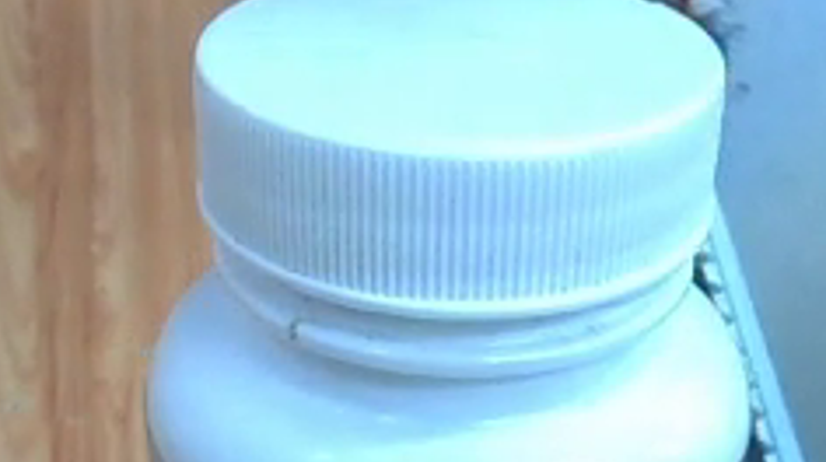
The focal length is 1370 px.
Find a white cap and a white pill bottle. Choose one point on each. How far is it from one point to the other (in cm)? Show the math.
White cap: pixel (432, 138), depth: about 8.5 cm
White pill bottle: pixel (446, 393), depth: about 9.5 cm
Difference across the image: about 1.6 cm
Depth difference = 9.5 - 8.5 = 1.0 cm
Straight-line distance = sqrt(difference across the image^2 + depth difference^2) = sqrt(1.6^2 + 1.0^2) = 1.9 cm
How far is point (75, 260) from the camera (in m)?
0.346
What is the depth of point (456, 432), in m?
0.095
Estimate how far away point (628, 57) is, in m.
0.097
